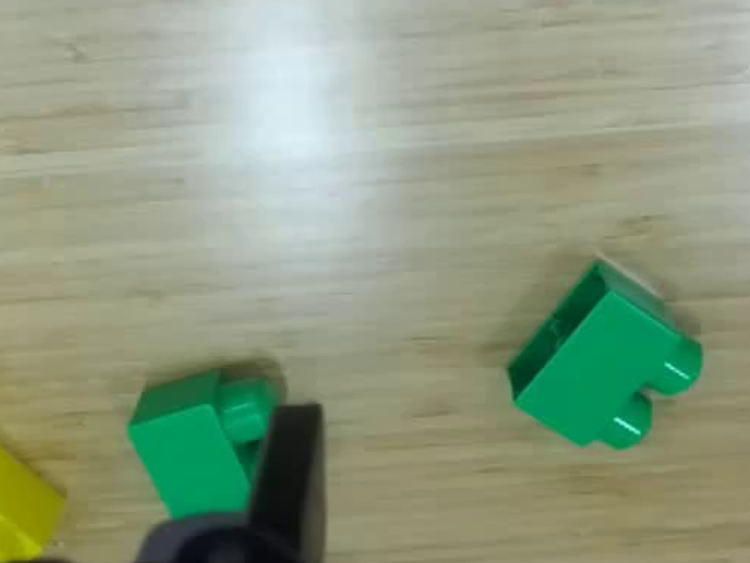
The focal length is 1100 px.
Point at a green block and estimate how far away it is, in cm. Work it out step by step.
Pixel: (608, 350)
Edge pixels: (554, 429), (660, 302)
Apparent size = sqrt((660 - 554)^2 + (429 - 302)^2) = 165 px
Real size: about 6.8 cm
Distance from the camera = focal length * real size / apparent size = 1100 * 6.8 / 165 = 45.3 cm
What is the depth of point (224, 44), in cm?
41.6
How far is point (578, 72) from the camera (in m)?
0.42
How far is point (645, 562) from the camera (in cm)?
52.5
